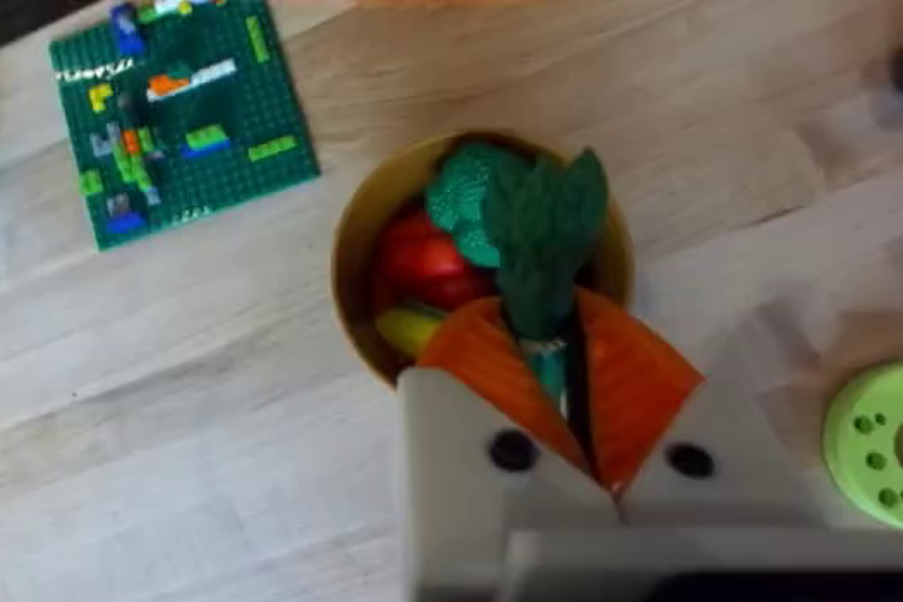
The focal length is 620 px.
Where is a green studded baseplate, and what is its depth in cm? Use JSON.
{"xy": [246, 102], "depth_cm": 43.8}
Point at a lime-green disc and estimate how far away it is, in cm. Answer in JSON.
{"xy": [883, 400], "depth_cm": 33.5}
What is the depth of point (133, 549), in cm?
39.9
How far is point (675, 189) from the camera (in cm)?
38.8
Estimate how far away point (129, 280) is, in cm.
43.5
